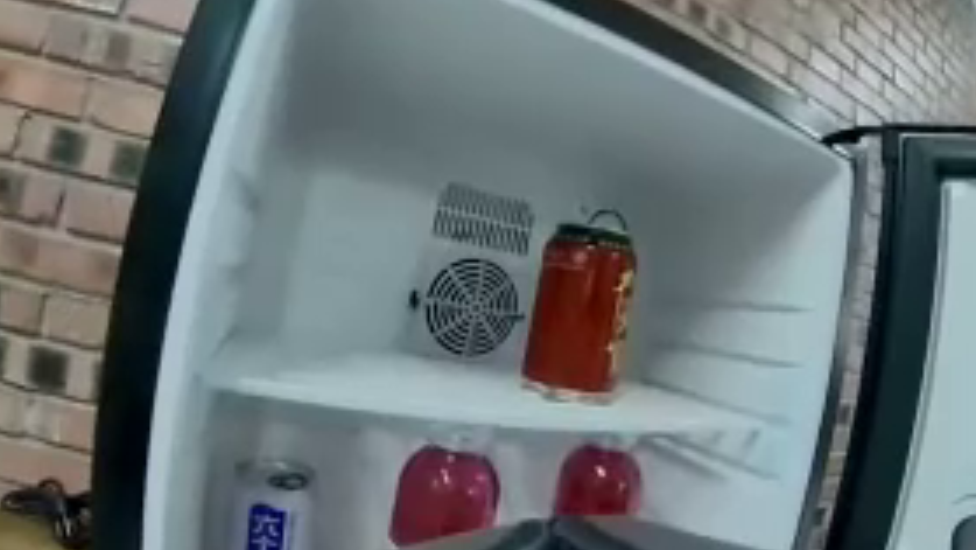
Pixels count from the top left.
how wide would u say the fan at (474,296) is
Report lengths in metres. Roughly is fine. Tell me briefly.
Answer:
The span of the fan at (474,296) from edge to edge is 0.08 m.
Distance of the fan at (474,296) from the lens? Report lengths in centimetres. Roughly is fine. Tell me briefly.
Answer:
The distance between the lens and the fan at (474,296) is 44 cm.
